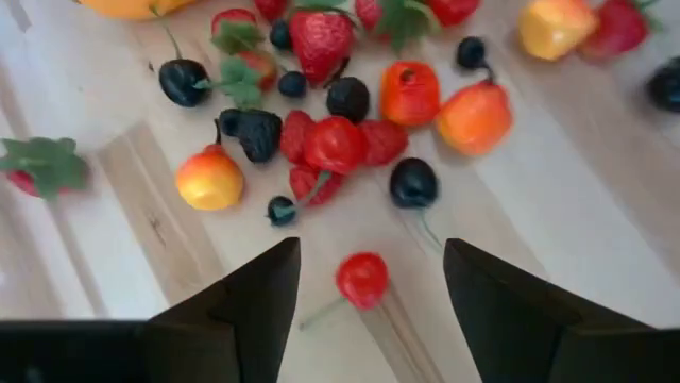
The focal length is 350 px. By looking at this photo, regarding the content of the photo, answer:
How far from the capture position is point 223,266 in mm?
188

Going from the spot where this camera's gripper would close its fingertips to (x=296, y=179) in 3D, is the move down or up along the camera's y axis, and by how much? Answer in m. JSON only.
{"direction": "up", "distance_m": 0.025}

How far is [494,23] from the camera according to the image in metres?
0.176

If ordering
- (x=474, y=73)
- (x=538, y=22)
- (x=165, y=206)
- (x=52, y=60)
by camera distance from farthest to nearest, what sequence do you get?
(x=52, y=60), (x=165, y=206), (x=474, y=73), (x=538, y=22)

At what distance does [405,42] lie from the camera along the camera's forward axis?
17.9cm

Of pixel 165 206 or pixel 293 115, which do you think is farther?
pixel 165 206

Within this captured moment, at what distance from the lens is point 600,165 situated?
0.162 metres

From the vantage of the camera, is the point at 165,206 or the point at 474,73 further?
the point at 165,206

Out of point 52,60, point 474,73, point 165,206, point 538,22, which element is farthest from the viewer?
point 52,60

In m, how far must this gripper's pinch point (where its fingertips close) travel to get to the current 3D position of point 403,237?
0.068

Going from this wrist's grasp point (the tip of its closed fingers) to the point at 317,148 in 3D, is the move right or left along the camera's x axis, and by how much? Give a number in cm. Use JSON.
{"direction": "left", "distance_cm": 2.1}

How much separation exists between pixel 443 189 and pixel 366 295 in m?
0.064

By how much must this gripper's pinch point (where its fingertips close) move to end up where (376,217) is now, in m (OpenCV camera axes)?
(0.008, -0.006, 0.068)

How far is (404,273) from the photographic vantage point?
0.566 ft

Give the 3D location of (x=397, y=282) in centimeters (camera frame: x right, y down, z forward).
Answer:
(2.8, 4.4, 17.2)

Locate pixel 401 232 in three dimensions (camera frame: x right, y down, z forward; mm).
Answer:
(30, 19, 175)

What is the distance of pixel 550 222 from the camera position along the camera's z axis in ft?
0.536

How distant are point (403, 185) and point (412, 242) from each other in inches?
1.32

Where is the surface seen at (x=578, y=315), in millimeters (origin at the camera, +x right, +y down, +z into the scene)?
(42, 22, 61)

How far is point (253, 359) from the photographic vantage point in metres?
0.068

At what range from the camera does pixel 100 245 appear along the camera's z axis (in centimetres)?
20.2

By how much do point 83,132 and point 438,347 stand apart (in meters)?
0.236

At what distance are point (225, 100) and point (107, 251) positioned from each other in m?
0.112

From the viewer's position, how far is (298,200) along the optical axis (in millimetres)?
171

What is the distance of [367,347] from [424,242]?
0.195 ft

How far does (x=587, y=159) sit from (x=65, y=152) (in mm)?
272
